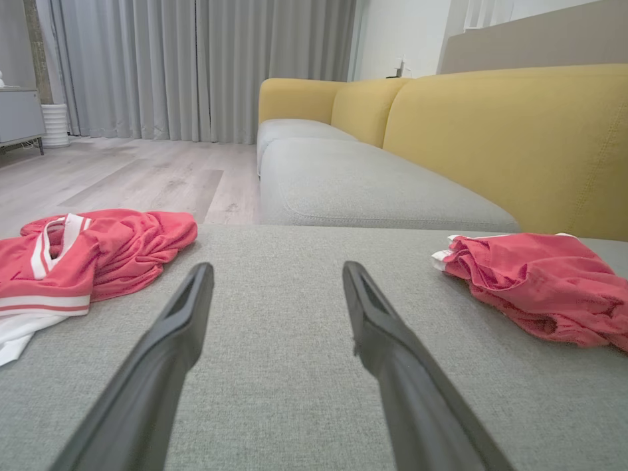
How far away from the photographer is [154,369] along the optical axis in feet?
0.203

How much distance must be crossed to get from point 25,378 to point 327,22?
396.0cm

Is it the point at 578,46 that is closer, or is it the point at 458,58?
the point at 578,46

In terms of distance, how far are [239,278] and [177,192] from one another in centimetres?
166.5

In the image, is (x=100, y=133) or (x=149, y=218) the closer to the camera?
(x=149, y=218)

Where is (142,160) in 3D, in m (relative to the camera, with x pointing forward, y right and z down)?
(2.486, -1.379, -0.610)

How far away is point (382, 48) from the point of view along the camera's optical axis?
2.639 m

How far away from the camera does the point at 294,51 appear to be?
3448 millimetres

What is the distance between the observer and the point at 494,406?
223mm

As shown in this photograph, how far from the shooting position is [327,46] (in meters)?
3.493

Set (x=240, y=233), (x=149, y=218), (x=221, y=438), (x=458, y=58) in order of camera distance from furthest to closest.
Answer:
1. (x=458, y=58)
2. (x=240, y=233)
3. (x=149, y=218)
4. (x=221, y=438)

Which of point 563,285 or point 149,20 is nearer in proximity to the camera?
point 563,285

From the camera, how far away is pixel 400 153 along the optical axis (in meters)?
1.522

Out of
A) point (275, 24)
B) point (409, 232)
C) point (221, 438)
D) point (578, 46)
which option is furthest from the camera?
point (275, 24)

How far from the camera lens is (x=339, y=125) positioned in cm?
250.2

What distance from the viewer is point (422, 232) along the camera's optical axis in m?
0.506

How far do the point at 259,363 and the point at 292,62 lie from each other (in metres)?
3.787

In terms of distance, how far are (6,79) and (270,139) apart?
2435 millimetres

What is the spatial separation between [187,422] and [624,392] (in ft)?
1.027

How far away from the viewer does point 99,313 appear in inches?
10.08

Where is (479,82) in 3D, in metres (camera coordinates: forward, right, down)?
(1.076, 0.515, -0.481)

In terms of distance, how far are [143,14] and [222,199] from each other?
8.715 ft

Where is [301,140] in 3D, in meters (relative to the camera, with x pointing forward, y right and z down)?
(1.449, -0.058, -0.420)
